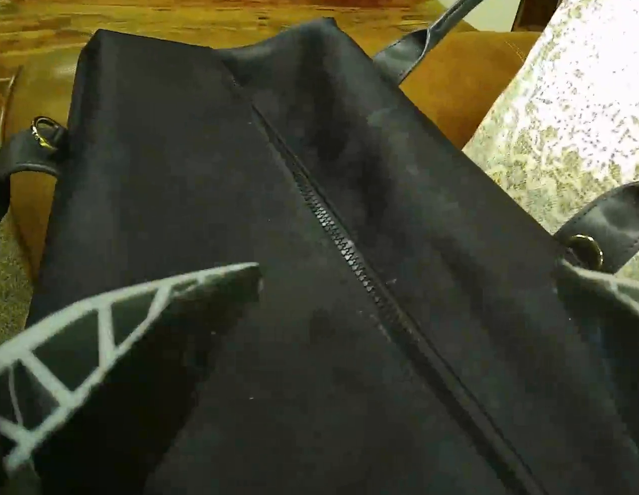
point (456,105) depth:
58 centimeters
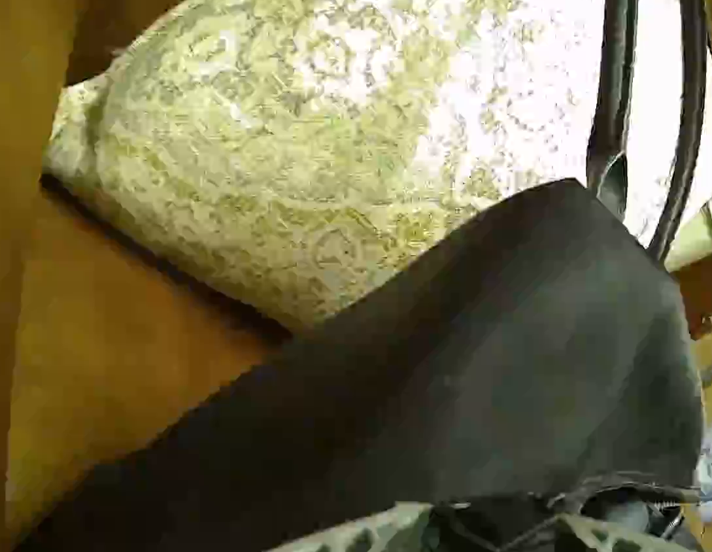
point (380,239) depth:
37 centimeters
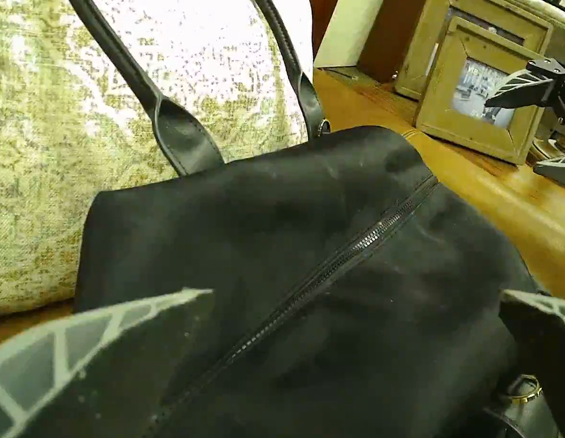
point (48,22) depth:
32 centimeters
